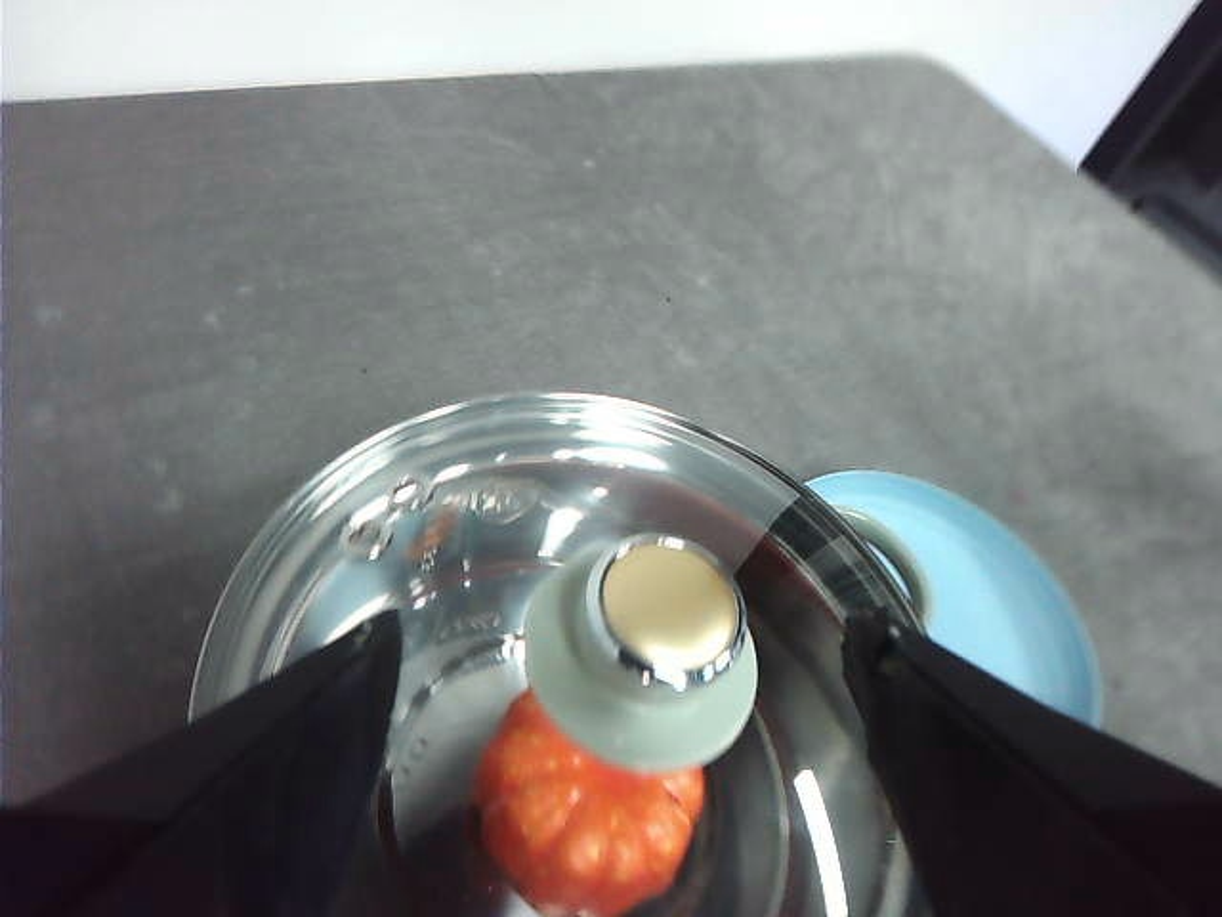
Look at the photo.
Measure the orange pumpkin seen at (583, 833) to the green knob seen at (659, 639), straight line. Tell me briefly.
Somewhere around 7.8 cm.
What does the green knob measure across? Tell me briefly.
I'd put it at 6.4 cm.
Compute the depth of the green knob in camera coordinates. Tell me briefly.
Estimated at 22.7 cm.
